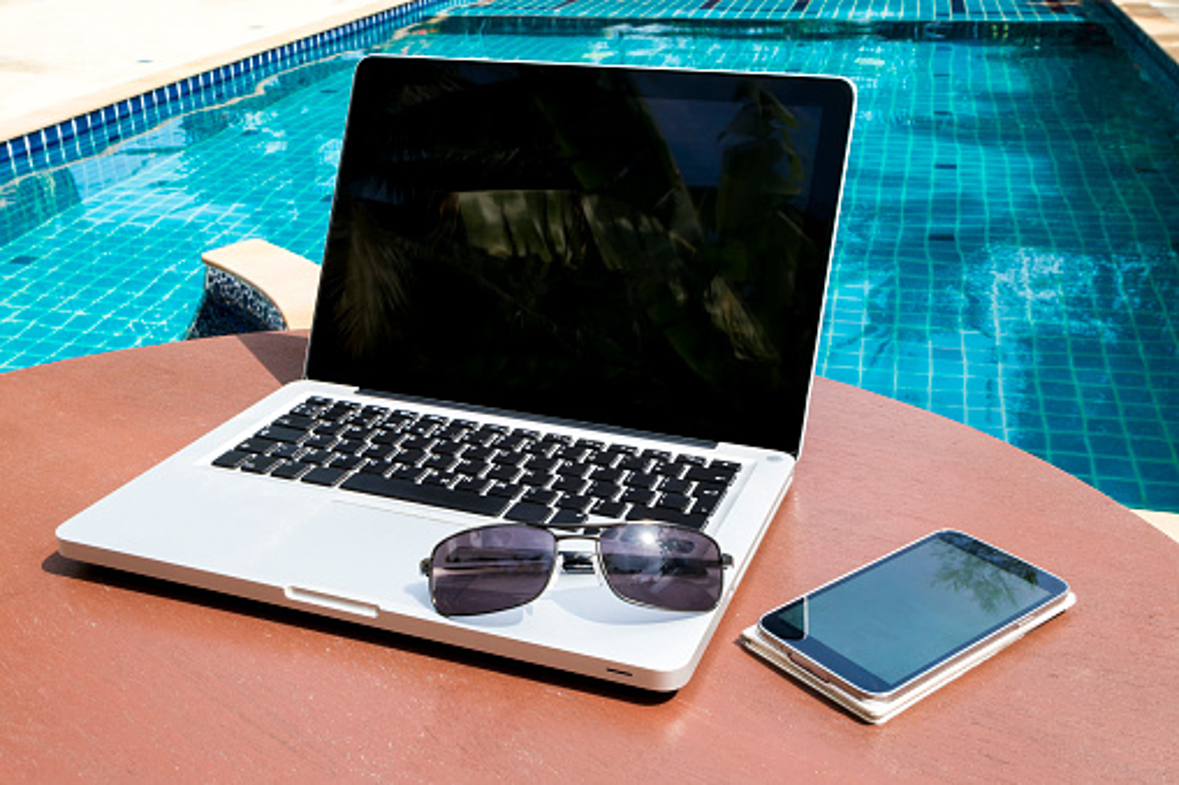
The smartphone near (909, 621) and the laptop near (524, 355): how much farther off is the second one (inches)?
7.7 inches

Range to pixel (661, 299) (inches)?
35.9 inches

How far does the camera sit from the laptop keyboard near (482, 466) (inches)?
34.0 inches

